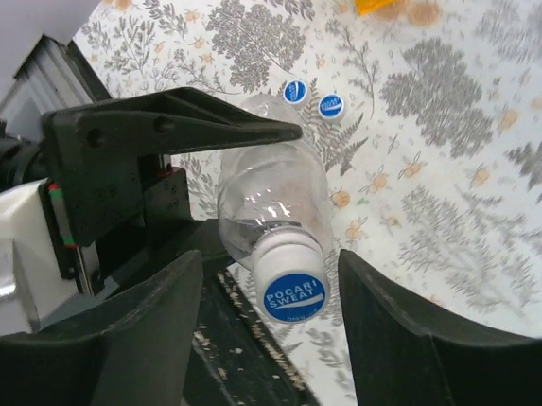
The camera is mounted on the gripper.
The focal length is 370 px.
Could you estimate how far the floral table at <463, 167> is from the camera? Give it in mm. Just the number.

355

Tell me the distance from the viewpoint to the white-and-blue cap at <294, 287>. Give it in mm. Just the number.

140

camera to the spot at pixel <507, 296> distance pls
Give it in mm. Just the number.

326

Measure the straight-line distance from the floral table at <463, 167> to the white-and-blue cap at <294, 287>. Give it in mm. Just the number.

285

